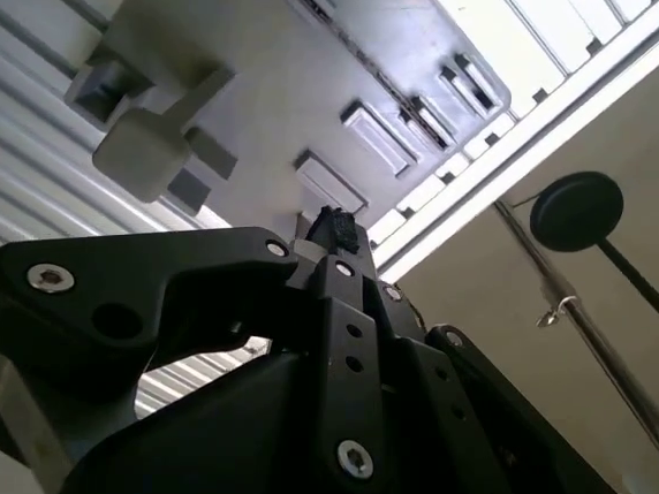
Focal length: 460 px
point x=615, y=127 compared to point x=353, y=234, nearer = Point x=353, y=234.
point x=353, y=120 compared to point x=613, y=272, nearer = Point x=353, y=120.
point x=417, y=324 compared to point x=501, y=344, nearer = Point x=417, y=324.
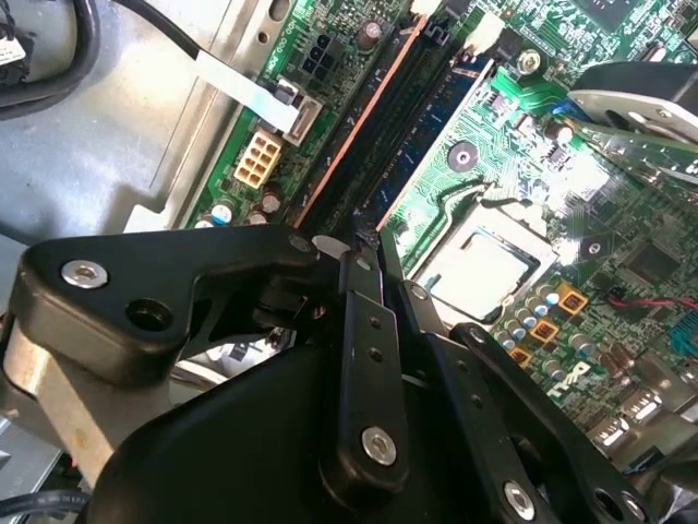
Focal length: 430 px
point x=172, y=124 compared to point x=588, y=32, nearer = Point x=588, y=32.
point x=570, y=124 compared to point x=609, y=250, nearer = Point x=570, y=124.
